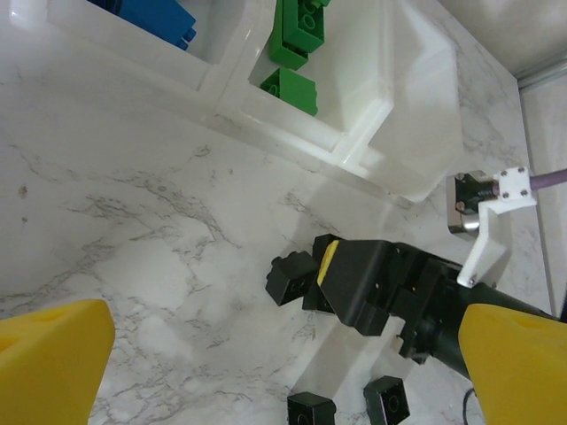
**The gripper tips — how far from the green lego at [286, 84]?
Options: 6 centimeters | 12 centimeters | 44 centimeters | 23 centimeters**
23 centimeters

